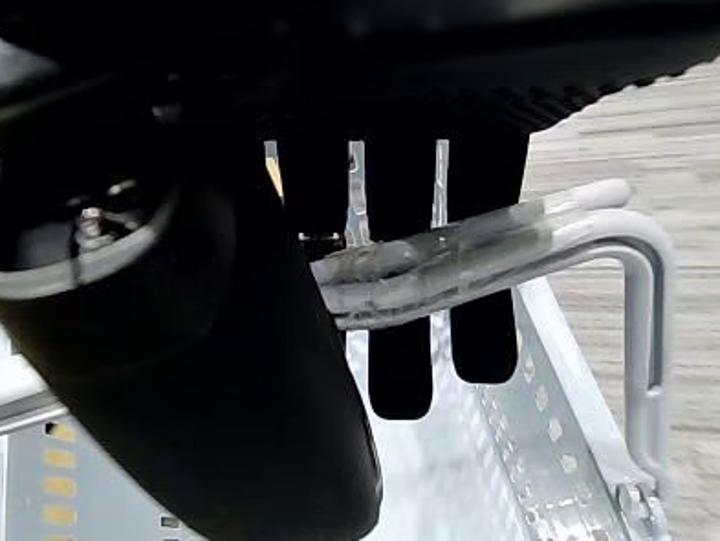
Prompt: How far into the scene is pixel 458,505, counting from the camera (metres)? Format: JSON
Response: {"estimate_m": 0.362}

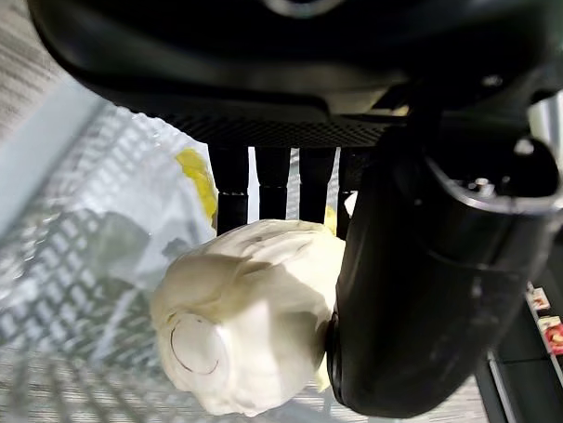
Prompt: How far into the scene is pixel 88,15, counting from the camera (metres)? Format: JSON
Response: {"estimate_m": 0.047}

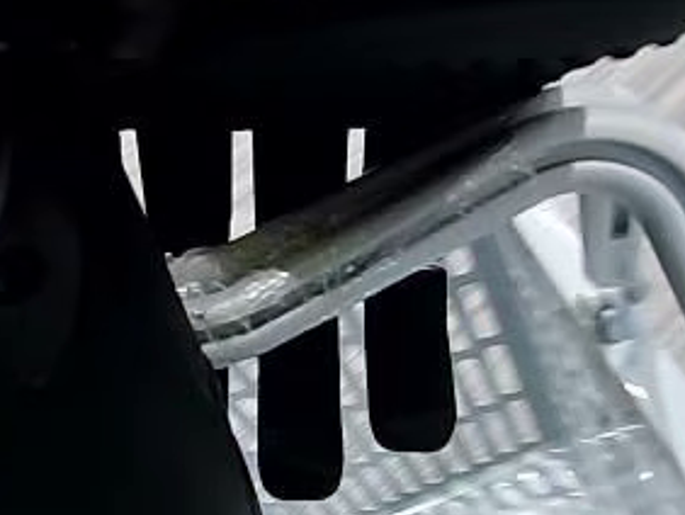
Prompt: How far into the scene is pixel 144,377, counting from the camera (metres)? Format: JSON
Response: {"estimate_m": 0.069}

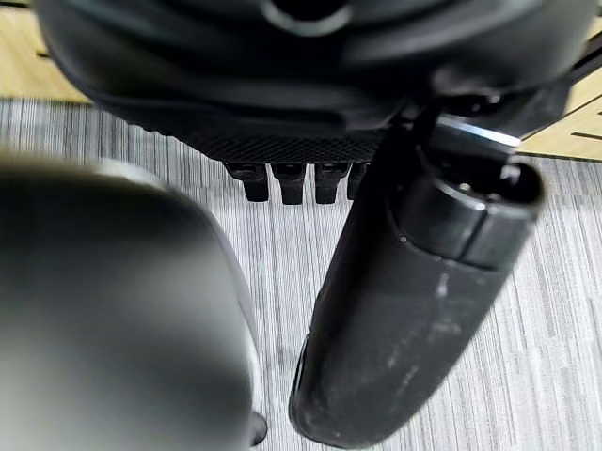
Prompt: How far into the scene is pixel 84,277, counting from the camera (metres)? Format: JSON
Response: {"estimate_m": 0.069}

